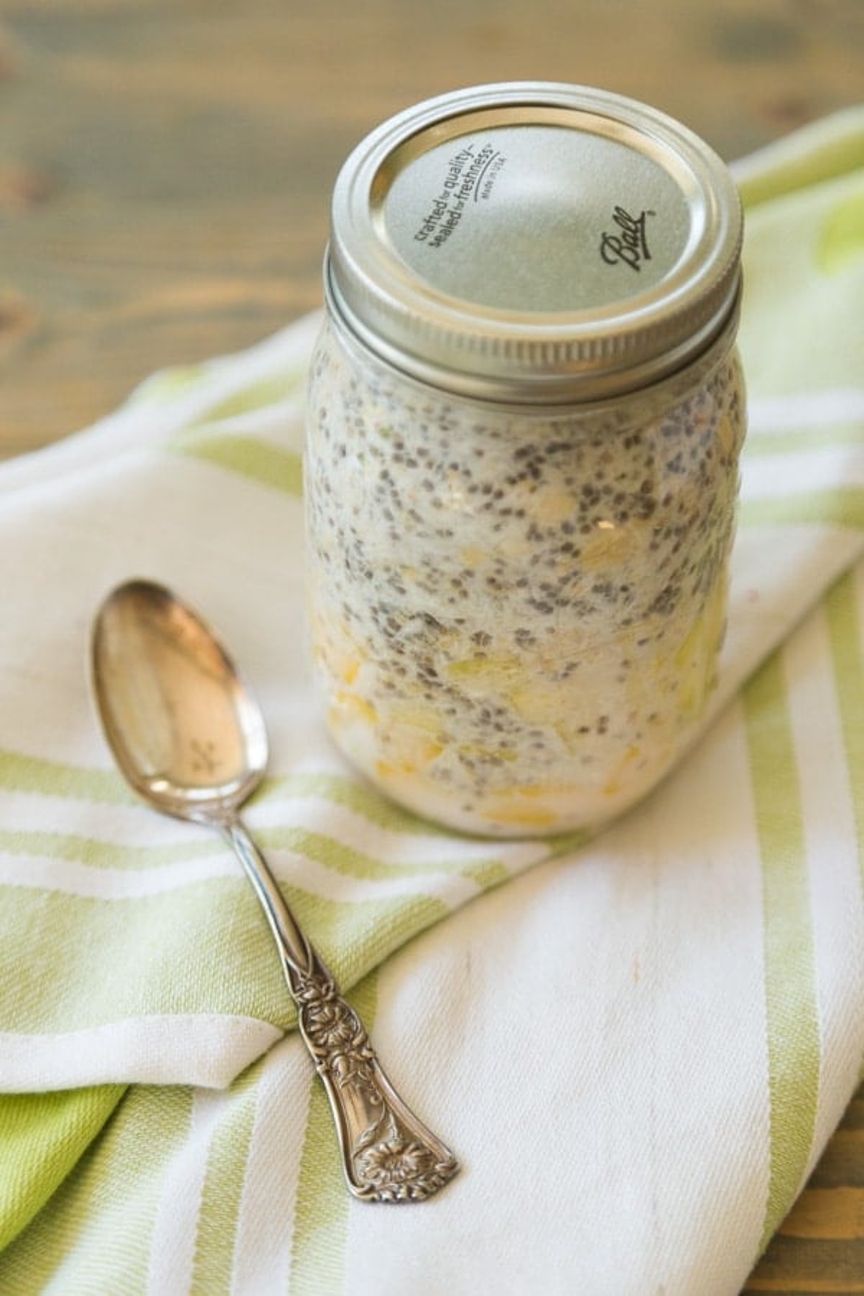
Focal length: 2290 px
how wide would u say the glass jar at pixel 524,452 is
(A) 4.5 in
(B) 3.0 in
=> B
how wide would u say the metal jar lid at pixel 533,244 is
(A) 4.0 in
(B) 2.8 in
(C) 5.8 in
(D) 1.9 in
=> B
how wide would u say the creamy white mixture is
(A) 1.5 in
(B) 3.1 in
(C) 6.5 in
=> B
